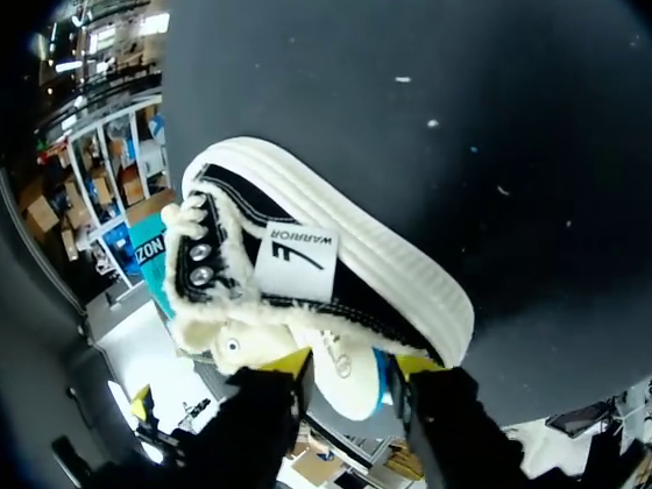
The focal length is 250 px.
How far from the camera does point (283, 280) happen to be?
0.352ft

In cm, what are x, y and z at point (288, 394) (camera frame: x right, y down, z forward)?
(-1.3, 4.7, 6.6)

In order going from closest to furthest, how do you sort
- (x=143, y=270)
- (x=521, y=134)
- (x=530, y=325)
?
(x=521, y=134), (x=530, y=325), (x=143, y=270)

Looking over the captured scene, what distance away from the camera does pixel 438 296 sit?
0.11 meters

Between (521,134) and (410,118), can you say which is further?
(410,118)

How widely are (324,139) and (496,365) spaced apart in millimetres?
173

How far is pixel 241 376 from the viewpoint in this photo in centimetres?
7.7

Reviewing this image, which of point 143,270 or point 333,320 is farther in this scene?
point 143,270

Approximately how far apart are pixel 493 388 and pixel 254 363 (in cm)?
17.0

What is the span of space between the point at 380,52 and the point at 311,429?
1463 mm

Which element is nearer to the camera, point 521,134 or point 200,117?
point 521,134

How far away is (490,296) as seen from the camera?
0.10 meters

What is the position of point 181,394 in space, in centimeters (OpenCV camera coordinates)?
(-201.7, 195.5, 241.2)

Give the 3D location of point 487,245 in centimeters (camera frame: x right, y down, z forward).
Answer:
(7.1, 0.0, 9.2)

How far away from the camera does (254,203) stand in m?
0.13

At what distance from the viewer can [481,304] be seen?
0.11 m

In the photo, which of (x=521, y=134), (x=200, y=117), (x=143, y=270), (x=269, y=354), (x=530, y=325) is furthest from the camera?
(x=143, y=270)

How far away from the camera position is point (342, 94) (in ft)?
0.35

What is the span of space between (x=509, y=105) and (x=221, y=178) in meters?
0.16

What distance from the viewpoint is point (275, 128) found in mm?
155

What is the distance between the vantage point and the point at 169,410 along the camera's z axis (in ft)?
7.23

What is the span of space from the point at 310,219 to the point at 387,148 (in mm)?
52

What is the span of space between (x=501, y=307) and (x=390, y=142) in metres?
0.10
